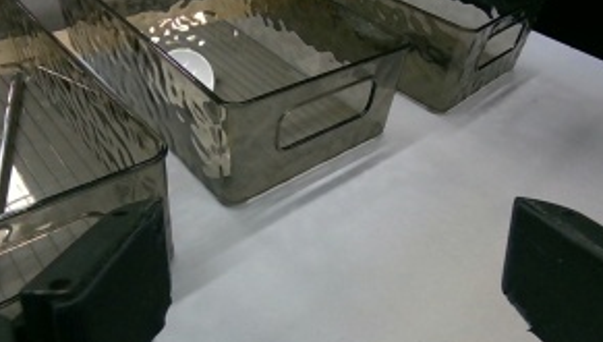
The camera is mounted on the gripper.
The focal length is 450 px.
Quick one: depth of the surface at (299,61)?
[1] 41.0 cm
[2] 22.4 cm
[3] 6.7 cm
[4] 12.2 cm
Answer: 1
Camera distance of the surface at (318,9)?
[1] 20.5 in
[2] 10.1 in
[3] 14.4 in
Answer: 3
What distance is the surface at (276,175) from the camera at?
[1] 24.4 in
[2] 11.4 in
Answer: 2
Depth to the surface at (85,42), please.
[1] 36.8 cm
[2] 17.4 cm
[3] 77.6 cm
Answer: 1
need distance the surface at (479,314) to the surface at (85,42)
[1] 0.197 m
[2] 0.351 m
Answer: 2
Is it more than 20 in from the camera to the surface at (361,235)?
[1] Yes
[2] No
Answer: 2
